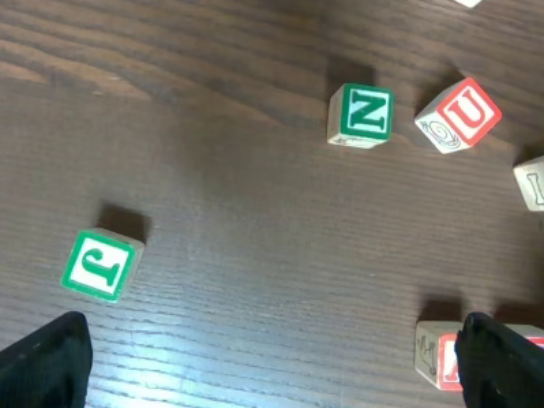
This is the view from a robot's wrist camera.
### Tell me if the block @ x=105, y=255 would slide into a 2.2 inches opening without touching the sides. (yes/no)
Yes.

### How far apart are the cube @ x=363, y=104 and the block @ x=105, y=255 in real space, point to point? Roughly is fine. Reply in plain English.
Just about 6 inches.

